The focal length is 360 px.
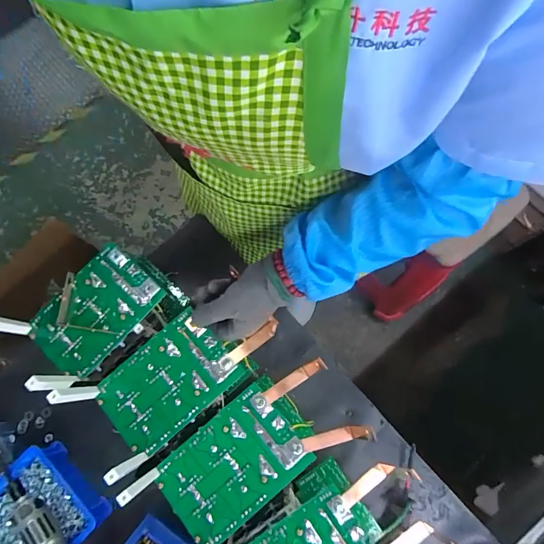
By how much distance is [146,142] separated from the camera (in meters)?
1.498

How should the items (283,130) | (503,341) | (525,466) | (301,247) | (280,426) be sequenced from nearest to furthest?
(283,130) < (301,247) < (280,426) < (525,466) < (503,341)

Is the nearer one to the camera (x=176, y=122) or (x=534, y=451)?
(x=176, y=122)

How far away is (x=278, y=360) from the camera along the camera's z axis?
57.0 centimetres

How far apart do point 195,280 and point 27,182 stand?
130.2 cm

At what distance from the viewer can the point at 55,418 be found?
54.3 centimetres

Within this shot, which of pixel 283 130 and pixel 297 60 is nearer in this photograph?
pixel 297 60

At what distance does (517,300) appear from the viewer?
131.9 centimetres

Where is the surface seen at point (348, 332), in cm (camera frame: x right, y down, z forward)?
(26.3, 21.6, 126.3)

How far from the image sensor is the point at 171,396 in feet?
1.382

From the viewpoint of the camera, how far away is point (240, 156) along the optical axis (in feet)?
0.954

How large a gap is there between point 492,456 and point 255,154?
1.351m

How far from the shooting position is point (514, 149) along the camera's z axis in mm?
246

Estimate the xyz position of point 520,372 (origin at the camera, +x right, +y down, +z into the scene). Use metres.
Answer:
(0.850, 0.352, 1.264)

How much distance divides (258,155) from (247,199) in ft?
0.582

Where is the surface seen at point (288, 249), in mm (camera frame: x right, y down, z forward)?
(16, -22, 386)

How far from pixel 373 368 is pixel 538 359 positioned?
56.3 cm

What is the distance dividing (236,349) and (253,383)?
0.095 m

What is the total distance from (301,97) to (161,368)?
346mm

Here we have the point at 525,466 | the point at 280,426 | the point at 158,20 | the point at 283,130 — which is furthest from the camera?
the point at 525,466

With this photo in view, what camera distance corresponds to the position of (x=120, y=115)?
59.73 inches

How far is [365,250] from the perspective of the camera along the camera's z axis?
37.0cm

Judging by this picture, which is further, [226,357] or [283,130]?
[226,357]
